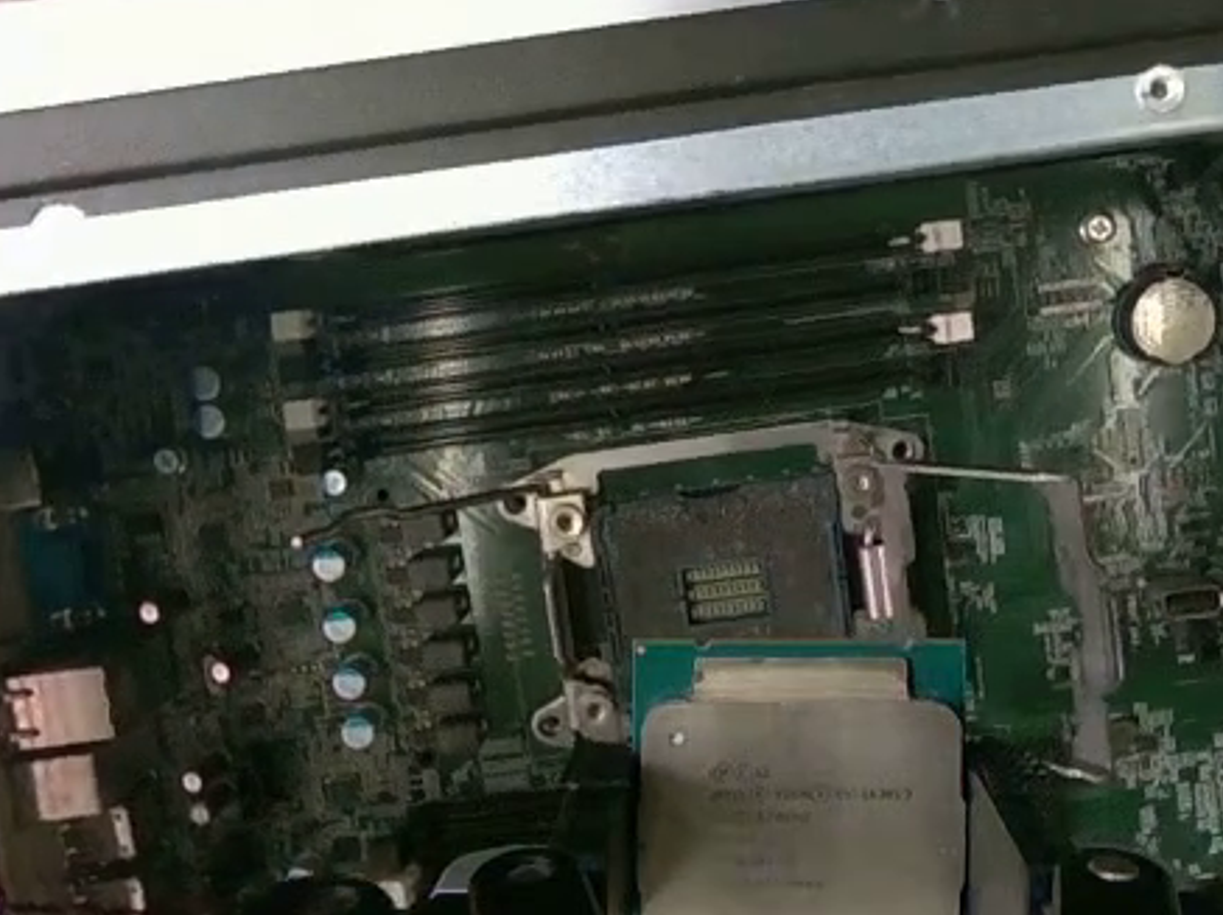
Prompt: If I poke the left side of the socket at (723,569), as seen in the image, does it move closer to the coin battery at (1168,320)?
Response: Yes

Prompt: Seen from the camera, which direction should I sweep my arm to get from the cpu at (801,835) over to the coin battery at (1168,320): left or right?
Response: Right

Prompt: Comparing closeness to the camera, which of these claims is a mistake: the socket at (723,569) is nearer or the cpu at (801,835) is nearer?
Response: The socket is nearer

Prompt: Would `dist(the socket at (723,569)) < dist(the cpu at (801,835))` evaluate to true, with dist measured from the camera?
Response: No

